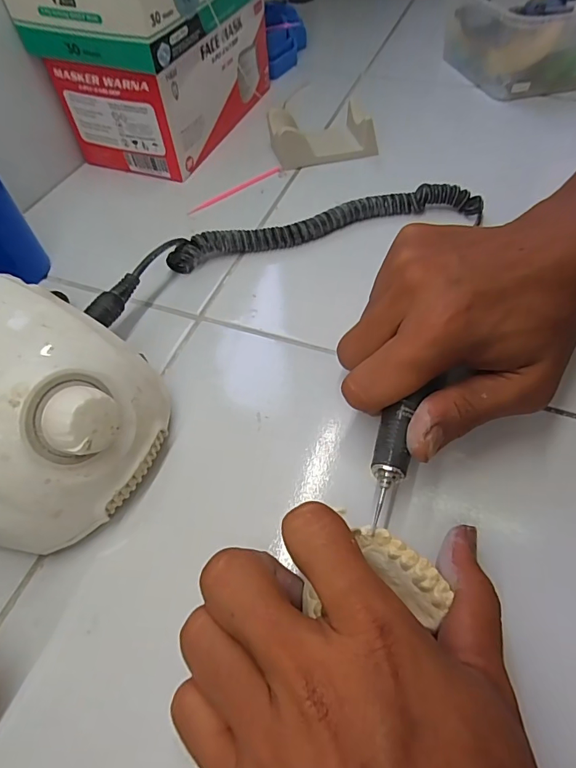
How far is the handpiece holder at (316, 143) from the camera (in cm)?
41.0
